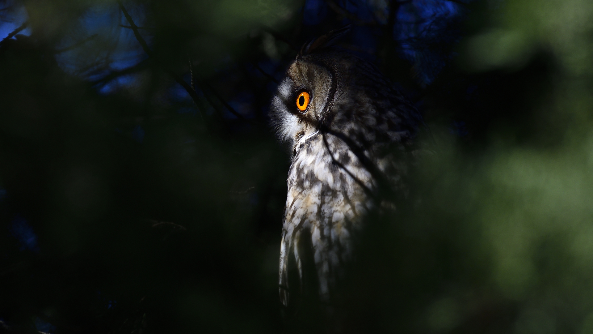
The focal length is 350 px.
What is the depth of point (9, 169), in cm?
23.5
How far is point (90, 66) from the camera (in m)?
0.257
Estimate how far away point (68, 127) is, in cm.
23.7
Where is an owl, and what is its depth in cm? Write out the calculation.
Pixel: (337, 160)
Edge pixels: (315, 293), (348, 27)
Apparent size = sqrt((348 - 315)^2 + (293 - 27)^2) = 268 px
Real size ≈ 30.0 cm
Distance = focal length * real size / apparent size = 350 * 30.0 / 268 = 39.2 cm
